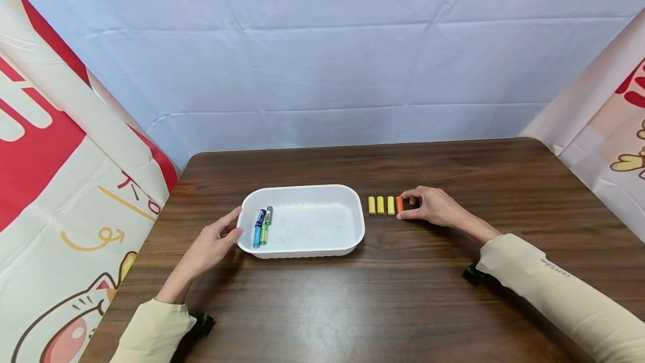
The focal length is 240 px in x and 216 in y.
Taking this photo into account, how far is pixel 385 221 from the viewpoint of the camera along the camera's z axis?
0.530 meters

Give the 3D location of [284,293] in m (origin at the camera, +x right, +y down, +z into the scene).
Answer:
(-0.059, 0.229, 0.443)

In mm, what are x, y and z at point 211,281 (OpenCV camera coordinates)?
(-206, 217, 470)

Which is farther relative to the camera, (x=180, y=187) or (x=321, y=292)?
(x=180, y=187)

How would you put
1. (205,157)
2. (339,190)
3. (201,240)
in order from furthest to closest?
(205,157)
(339,190)
(201,240)

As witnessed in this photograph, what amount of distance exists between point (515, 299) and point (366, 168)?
0.405m

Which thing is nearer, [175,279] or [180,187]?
[175,279]

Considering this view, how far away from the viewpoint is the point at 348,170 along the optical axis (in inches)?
25.24

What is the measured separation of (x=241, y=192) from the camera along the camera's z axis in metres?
0.631

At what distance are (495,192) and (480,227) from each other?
0.221 meters

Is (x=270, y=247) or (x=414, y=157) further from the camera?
(x=414, y=157)

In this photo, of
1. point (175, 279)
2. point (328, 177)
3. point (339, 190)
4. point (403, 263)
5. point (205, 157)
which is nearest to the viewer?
point (175, 279)

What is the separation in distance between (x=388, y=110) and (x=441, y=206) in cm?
30.2

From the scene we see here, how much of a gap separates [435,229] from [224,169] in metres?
0.574

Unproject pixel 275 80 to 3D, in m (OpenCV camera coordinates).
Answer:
(-0.092, -0.246, 0.531)

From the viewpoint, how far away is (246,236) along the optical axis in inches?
20.43

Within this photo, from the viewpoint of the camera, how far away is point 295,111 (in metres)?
0.616

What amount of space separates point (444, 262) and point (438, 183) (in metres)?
0.219

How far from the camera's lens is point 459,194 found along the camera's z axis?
0.565 meters

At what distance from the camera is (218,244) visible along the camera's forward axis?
0.406m

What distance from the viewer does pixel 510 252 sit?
367mm

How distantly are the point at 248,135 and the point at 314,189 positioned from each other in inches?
11.25

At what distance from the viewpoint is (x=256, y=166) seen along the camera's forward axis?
2.276 feet
